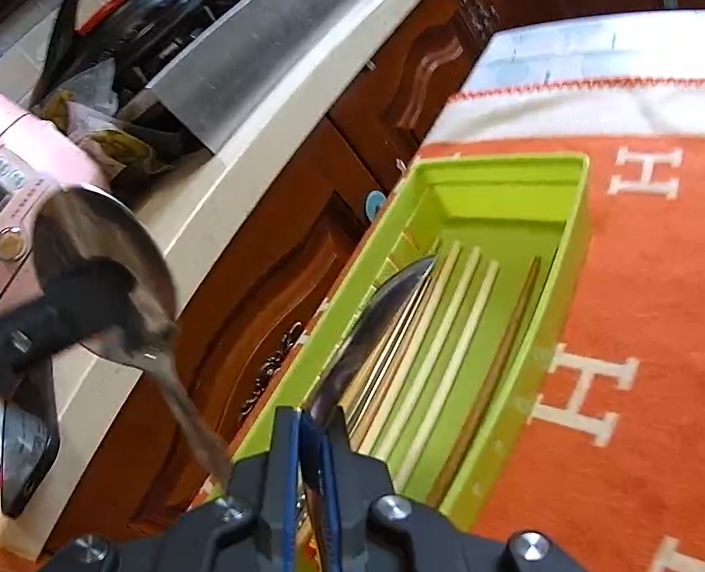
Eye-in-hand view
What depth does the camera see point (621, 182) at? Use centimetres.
~23.7 centimetres
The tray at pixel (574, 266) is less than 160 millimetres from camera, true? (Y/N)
N
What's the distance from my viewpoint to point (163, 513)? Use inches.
~13.3 inches
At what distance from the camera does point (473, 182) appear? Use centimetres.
~26.7 centimetres
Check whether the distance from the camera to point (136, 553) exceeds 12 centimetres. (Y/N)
N
